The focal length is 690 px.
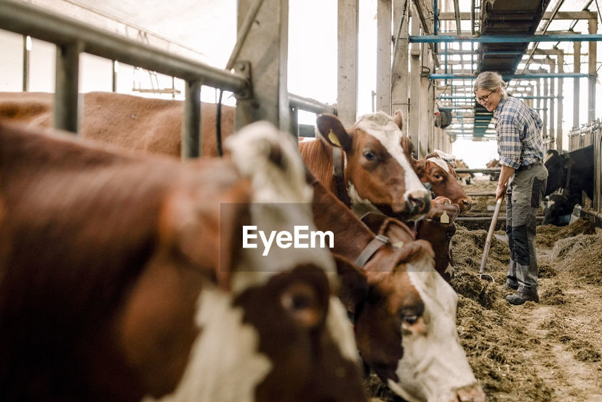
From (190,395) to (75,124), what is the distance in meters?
0.90

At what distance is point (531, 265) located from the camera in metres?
6.70

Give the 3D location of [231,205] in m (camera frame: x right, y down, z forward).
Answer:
(-0.11, 0.01, 1.10)

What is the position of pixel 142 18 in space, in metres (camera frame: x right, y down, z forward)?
(-4.25, -4.92, 19.53)

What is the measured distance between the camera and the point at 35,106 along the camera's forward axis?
3322 mm

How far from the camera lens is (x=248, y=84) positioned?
2.63 metres

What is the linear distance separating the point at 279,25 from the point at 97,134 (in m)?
1.20

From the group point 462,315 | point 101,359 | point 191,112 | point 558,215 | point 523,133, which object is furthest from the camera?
point 558,215

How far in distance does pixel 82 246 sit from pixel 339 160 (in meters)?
3.64

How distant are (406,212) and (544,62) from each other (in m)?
18.2

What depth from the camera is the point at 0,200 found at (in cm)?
118

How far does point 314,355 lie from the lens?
1.23 metres

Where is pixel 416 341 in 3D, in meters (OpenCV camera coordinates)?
(0.49, 0.60, 2.89)

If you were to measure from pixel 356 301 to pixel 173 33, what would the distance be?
19.4 m

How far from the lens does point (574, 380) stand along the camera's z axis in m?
4.24

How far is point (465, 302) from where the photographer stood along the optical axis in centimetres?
550

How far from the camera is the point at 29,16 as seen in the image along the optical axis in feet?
5.11

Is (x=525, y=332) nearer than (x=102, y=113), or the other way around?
(x=102, y=113)

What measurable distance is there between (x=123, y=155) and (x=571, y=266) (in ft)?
25.8

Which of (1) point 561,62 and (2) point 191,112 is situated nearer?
(2) point 191,112

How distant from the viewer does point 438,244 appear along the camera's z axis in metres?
5.78

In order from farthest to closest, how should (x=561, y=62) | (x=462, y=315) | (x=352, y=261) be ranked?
(x=561, y=62) → (x=462, y=315) → (x=352, y=261)

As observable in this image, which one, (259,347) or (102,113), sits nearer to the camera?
(259,347)
